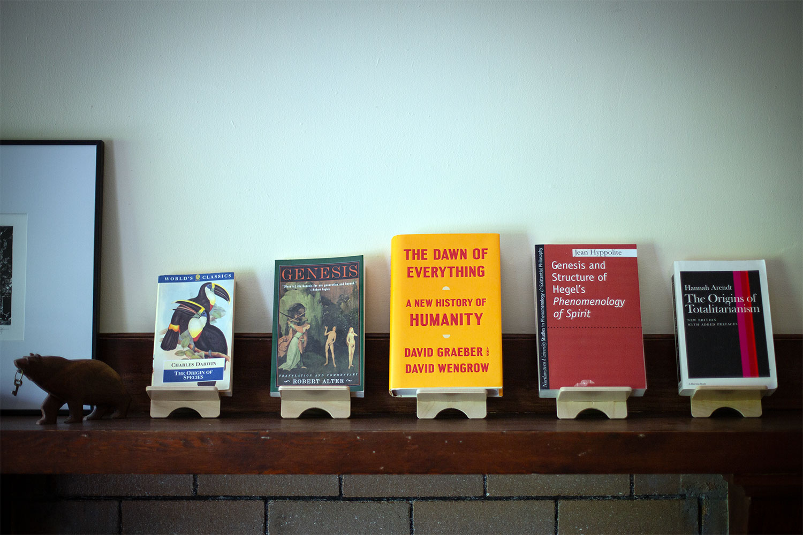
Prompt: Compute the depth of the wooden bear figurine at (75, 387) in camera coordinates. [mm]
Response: 969 mm

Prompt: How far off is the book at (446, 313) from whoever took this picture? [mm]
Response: 1020 mm

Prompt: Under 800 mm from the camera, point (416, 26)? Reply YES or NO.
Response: NO

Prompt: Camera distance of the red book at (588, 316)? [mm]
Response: 1027 mm

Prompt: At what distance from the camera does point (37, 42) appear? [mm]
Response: 1123 mm

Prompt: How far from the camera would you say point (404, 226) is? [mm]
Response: 1092 mm

